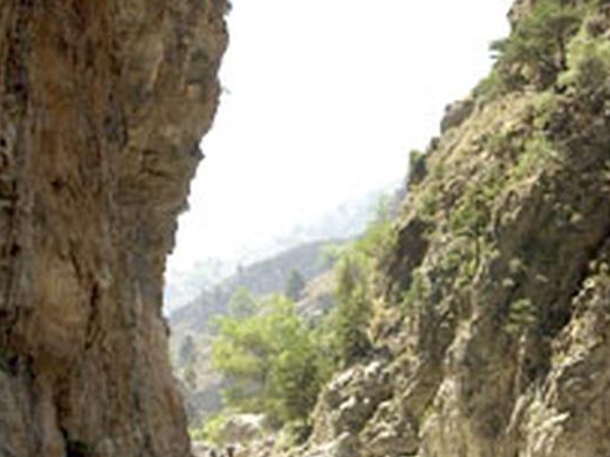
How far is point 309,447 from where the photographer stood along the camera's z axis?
54.8m

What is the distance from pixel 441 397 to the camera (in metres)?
43.7

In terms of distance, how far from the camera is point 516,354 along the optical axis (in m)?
40.3

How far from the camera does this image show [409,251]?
183 ft

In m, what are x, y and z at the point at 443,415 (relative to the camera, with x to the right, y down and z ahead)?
(5.67, 7.66, 42.73)

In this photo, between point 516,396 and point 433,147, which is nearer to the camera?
point 516,396

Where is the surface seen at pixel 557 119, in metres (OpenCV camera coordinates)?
(10.53, -4.55, 43.58)

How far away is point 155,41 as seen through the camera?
21.0 meters

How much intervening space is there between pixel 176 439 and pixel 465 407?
20731 mm

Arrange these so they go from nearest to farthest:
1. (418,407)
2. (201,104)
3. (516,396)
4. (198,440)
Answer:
1. (201,104)
2. (516,396)
3. (418,407)
4. (198,440)

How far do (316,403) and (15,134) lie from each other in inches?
1960

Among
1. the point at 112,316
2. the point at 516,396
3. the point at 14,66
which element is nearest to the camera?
the point at 14,66

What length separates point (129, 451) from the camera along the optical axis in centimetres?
1704

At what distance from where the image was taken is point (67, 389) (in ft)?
47.1

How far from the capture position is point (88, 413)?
49.4 feet

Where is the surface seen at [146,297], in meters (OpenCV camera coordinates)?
(-3.34, 1.47, 22.53)

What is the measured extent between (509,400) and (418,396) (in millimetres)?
7479

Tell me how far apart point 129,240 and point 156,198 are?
430cm

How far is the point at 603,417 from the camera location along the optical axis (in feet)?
114

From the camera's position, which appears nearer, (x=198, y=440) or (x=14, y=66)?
(x=14, y=66)

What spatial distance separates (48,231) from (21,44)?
2.41 metres

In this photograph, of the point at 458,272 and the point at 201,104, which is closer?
the point at 201,104

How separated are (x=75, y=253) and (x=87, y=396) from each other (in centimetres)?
208
